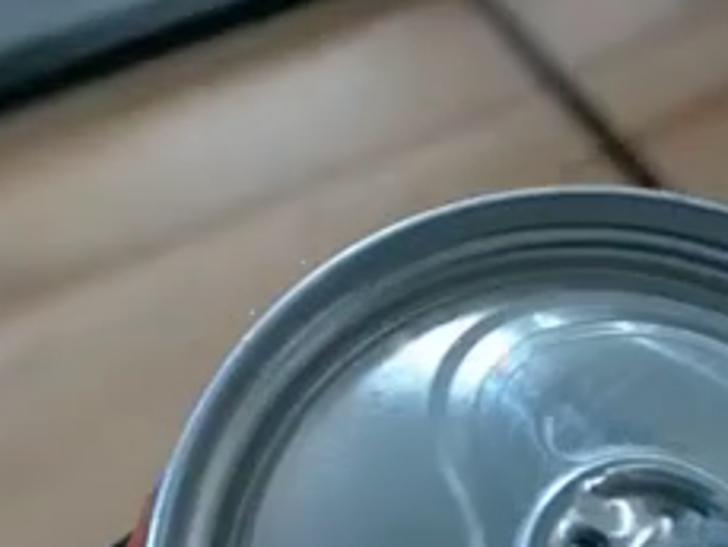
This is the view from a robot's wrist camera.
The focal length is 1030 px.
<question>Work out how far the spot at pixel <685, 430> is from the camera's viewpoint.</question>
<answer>6.7 centimeters.</answer>
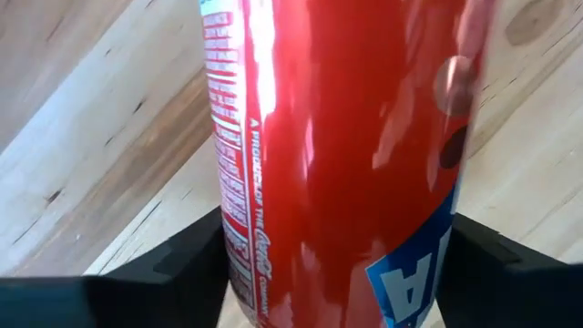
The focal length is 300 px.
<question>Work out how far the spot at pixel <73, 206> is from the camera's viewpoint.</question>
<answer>10.4 centimeters.</answer>
